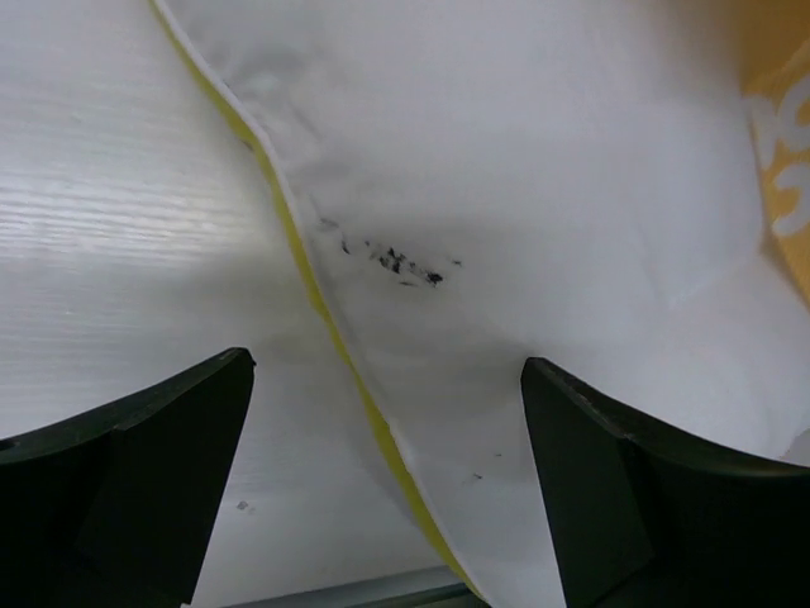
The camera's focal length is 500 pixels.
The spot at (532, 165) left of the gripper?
no
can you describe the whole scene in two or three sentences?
two dark gripper fingers are open over a pale surface, with a white sheet-like item that has a yellow edge running diagonally through the view. there are some small black marks or bits on the white material. at the upper right there's an orange-yellow area with pale lettering or shapes on it.
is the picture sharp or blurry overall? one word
blurry
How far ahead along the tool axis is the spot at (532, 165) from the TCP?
9 centimeters
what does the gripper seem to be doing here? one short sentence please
it seems to be reaching open-jawed toward a white sheet-like item with a yellow edge, maybe to grab it.
